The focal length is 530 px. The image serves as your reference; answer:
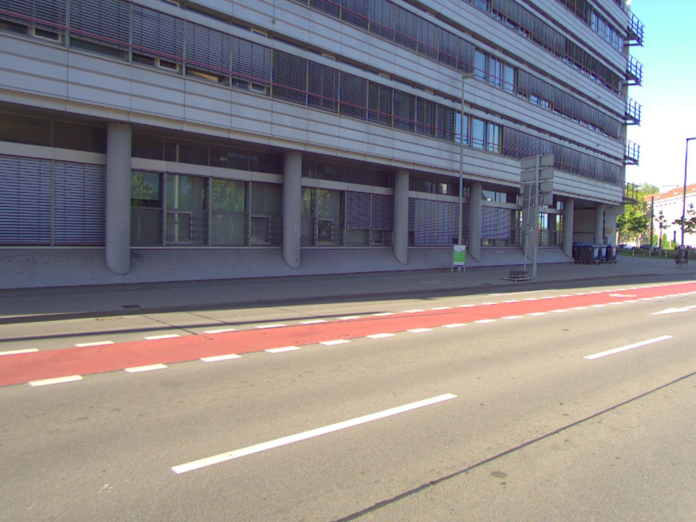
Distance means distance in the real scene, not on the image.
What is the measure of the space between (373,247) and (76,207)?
1155cm

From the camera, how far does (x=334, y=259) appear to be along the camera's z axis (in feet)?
65.6

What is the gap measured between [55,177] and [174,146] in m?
3.53

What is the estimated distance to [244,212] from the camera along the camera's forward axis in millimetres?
17924

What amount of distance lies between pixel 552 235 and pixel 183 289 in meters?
27.3

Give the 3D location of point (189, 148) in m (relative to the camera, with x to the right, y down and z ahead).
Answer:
(-4.88, -3.32, 16.30)

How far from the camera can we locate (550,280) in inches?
872

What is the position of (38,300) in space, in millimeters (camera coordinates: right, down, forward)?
(-6853, 829, 11869)

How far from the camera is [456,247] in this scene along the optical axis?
24.1 metres

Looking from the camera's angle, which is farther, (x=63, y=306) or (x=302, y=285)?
(x=302, y=285)

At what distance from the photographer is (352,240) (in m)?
21.5

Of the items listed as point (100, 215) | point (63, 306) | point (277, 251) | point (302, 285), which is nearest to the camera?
point (63, 306)

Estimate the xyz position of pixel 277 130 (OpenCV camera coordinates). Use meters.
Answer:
(-2.27, -4.04, 17.02)

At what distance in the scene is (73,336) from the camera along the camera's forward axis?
28.4 ft

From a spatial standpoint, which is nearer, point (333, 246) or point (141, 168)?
point (141, 168)

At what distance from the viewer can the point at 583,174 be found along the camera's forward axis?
34.8m

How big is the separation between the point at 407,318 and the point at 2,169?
33.8 ft

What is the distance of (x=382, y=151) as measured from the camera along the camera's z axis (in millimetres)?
20609

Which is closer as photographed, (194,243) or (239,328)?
(239,328)

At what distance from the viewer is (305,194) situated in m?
20.0

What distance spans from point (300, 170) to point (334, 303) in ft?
21.1

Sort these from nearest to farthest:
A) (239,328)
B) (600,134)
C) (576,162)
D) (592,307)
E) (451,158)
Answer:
1. (239,328)
2. (592,307)
3. (451,158)
4. (576,162)
5. (600,134)

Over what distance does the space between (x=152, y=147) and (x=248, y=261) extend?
14.6 feet
